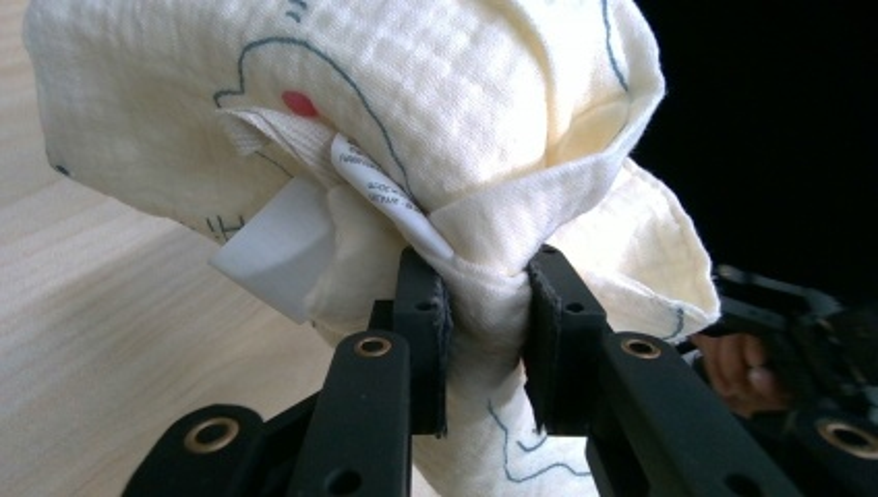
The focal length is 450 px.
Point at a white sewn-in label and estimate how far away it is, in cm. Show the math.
Location: (357, 168)
Endpoints: (331, 143), (449, 256)
Size in pixels = √((449 - 331)² + (256 - 143)²) = 163 px
Real size ≈ 3.3 cm
Depth = focal length · real size / size in pixels = 450 · 3.3 / 163 = 9.1 cm
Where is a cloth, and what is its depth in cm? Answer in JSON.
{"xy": [491, 98], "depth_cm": 8.6}
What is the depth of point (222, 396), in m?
0.179
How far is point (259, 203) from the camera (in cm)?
11.6
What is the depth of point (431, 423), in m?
0.081
